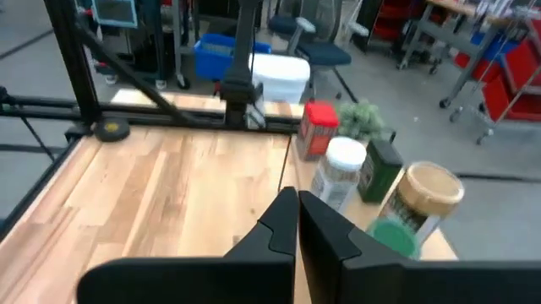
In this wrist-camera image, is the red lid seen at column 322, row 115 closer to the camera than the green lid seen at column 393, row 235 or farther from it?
farther
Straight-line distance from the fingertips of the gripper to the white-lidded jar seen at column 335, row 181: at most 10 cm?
no
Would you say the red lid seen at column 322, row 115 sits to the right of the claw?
yes
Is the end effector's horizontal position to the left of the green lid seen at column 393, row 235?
yes
